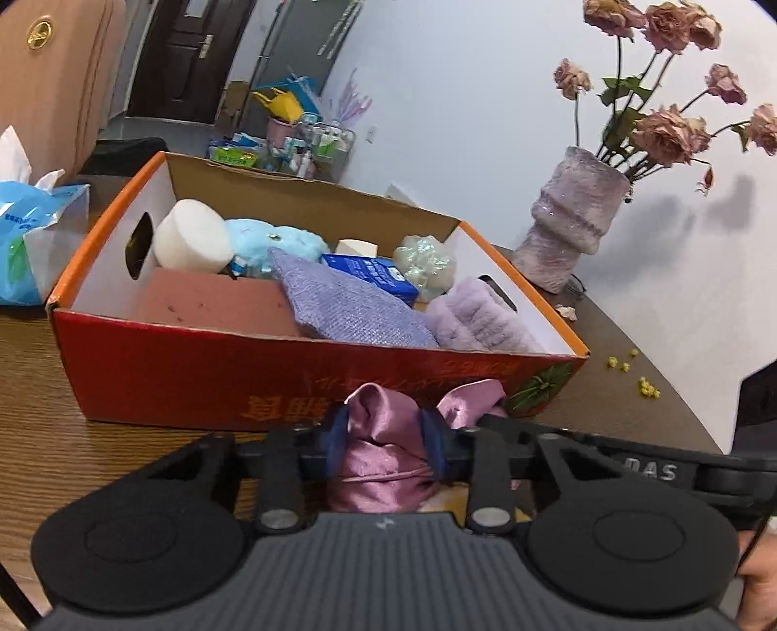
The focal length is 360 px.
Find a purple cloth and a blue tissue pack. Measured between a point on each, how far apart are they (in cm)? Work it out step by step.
Purple cloth: at (330, 301), depth ≈ 18.8 cm
Blue tissue pack: at (381, 272), depth ≈ 31.2 cm
Difference in the image plane ≈ 4.1 cm
Depth difference = 31.2 − 18.8 = 12.4 cm
Total distance = √(difference in the image plane² + depth difference²) = √(4.1² + 12.4²) = 13.1 cm
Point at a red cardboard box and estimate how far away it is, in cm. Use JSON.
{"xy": [139, 373], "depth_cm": 12.2}
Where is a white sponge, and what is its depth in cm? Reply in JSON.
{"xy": [193, 237], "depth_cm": 21.3}
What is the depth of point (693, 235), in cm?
49.1
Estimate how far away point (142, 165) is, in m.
0.732
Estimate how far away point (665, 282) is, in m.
0.549
